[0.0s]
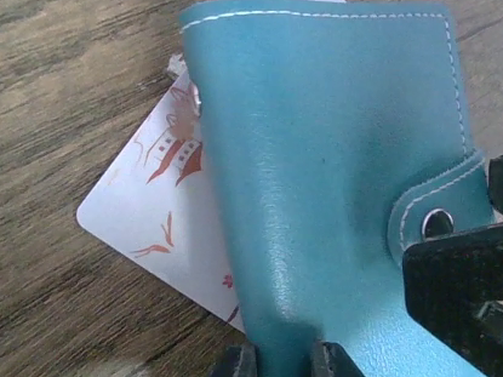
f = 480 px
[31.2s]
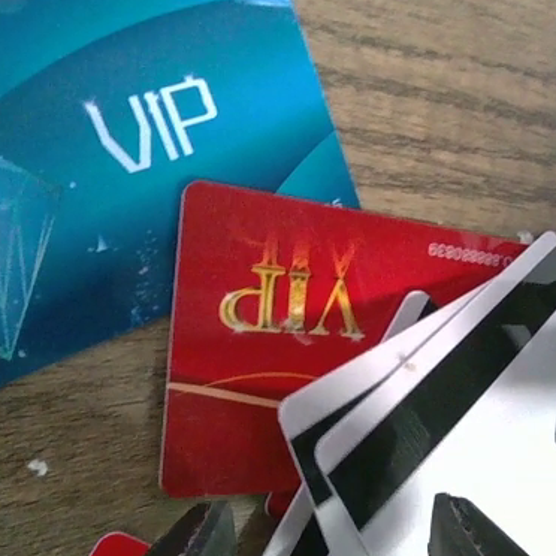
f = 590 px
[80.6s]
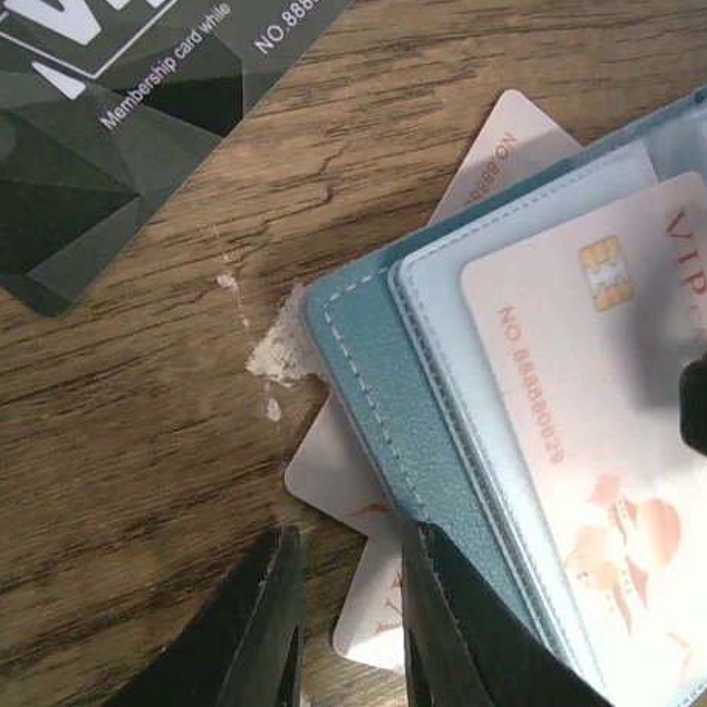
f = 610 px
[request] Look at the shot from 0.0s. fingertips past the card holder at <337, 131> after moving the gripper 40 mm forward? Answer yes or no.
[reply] Yes.
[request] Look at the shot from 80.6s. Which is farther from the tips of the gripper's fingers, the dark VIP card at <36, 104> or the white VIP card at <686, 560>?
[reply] dark VIP card
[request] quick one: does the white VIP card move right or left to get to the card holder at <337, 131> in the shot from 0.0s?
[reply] right
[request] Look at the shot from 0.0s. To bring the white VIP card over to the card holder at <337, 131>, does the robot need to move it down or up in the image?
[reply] up
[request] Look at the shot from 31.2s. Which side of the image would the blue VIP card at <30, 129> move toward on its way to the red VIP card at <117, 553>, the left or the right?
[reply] right
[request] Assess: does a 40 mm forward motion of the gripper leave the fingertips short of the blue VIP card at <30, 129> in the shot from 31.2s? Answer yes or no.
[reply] No.
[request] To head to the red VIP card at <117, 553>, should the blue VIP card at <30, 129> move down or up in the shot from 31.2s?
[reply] down
